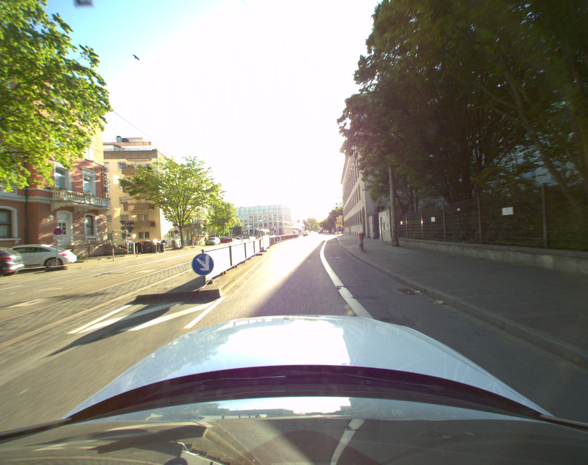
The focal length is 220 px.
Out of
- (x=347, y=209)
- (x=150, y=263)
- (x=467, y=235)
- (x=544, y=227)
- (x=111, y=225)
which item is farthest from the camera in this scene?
(x=347, y=209)

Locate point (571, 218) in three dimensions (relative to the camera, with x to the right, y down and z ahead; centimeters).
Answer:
(726, -34, 585)

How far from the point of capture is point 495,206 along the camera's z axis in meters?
9.06

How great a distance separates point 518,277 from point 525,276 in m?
0.24

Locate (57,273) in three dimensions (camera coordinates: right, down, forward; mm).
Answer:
(-13347, 2310, 12197)

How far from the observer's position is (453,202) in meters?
11.5

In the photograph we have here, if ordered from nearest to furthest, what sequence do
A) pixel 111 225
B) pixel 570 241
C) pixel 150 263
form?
pixel 570 241 → pixel 150 263 → pixel 111 225

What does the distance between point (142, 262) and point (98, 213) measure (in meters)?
12.7

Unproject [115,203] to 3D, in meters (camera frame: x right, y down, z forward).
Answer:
(-28.54, -4.24, 34.45)

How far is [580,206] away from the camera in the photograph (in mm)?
5795

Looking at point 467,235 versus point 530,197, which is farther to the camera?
point 467,235

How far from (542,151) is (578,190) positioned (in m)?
1.55

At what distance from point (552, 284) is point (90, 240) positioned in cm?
3046

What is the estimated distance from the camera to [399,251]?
1218 cm

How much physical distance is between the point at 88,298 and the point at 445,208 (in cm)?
1479

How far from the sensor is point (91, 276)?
9.44 metres

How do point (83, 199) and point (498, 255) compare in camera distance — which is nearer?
point (498, 255)

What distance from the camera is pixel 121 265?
546 inches

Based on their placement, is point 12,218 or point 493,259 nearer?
point 493,259

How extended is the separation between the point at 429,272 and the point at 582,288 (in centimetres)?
292

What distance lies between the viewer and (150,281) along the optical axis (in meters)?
7.51

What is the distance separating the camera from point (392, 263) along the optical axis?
28.8ft

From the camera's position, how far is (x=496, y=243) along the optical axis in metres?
8.49
